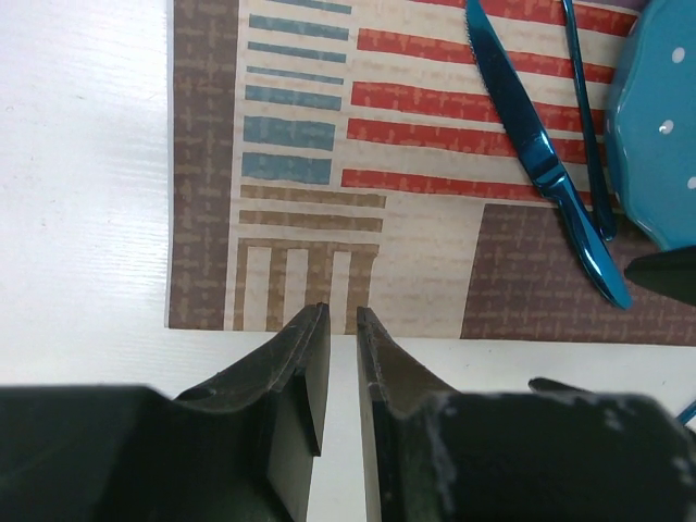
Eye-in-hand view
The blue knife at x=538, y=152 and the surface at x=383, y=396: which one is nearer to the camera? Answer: The surface at x=383, y=396.
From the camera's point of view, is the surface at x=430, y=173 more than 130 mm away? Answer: Yep.
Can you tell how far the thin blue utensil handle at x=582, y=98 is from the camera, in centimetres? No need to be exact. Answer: 23 cm.
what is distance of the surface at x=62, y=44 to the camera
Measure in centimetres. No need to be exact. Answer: 19 cm.
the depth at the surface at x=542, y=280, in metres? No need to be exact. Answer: 0.27 m.
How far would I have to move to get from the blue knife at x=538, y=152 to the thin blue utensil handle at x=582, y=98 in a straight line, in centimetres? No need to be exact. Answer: 4 cm.
